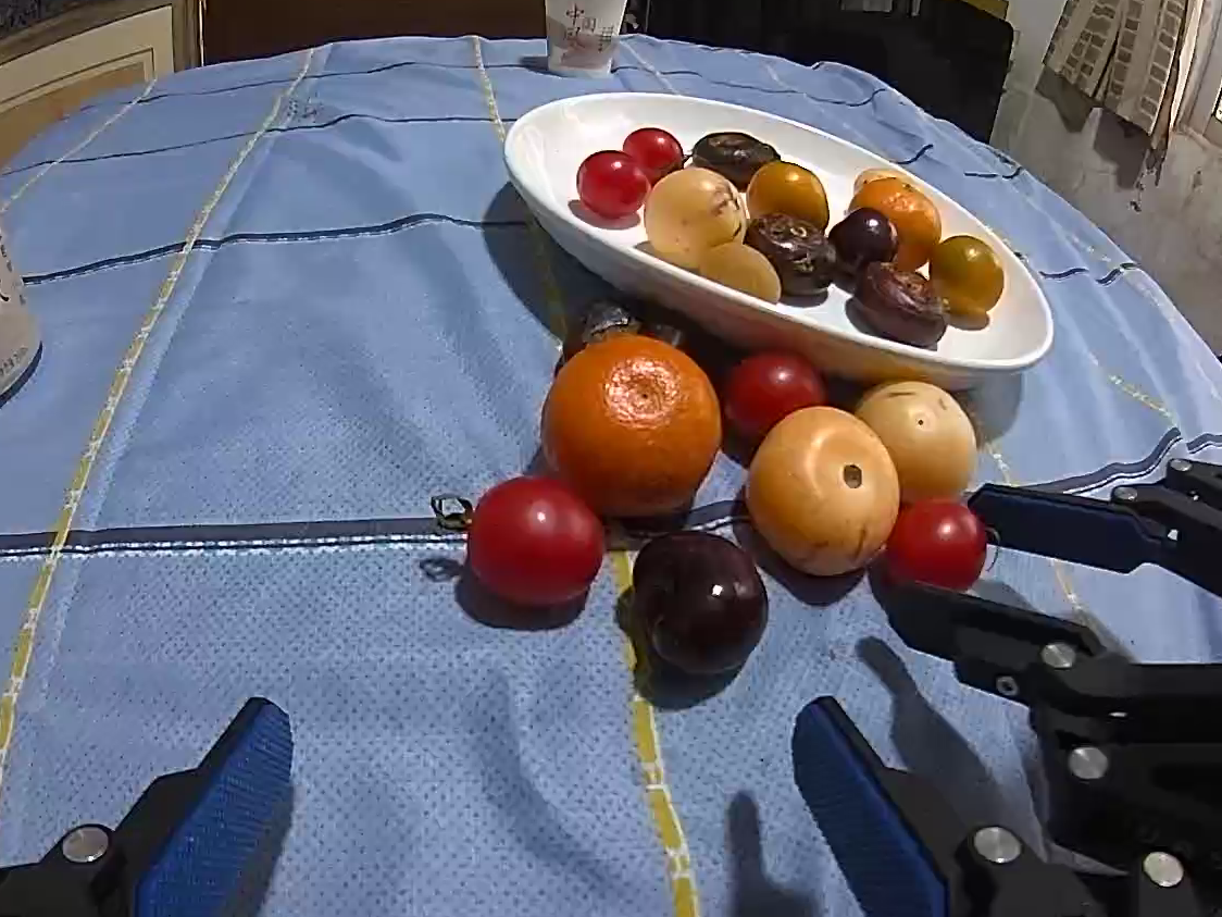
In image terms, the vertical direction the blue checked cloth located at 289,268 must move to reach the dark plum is down.
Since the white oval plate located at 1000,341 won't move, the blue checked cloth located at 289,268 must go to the right in the image to meet it.
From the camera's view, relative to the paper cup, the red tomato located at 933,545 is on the right.
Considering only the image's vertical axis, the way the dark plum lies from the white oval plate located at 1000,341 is down.
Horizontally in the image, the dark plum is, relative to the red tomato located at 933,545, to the left.
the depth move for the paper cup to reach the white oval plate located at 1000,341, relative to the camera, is closer
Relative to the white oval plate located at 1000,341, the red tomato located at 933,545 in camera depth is closer.
